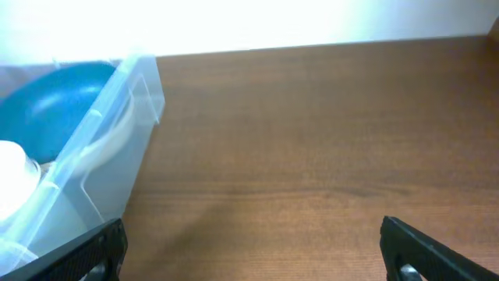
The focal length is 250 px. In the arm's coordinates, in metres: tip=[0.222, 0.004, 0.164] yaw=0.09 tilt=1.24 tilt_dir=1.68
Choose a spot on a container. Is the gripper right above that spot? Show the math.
Container: at (117, 133)
Spot straight below the gripper: below the picture
Offset right in the picture ~ -0.155 m
Offset up in the picture ~ 0.166 m
Picture right, in the arm's axes = (cos(yaw), sin(yaw)) = (cos(0.09), sin(0.09)) = (0.996, 0.090)
Picture up, in the arm's axes = (-sin(yaw), cos(yaw)) = (-0.090, 0.996)
Move = offset right * picture right + offset up * picture up = -0.155 * (0.996, 0.090) + 0.166 * (-0.090, 0.996) = (-0.169, 0.151) m
Target = tip + move = (0.222, 0.004) + (-0.169, 0.151) = (0.053, 0.155) m
Distance to move = sqrt((-0.169)**2 + 0.151**2) = 0.227 m
Lined up (within 0.02 m)? 0.227 >= 0.02, so no
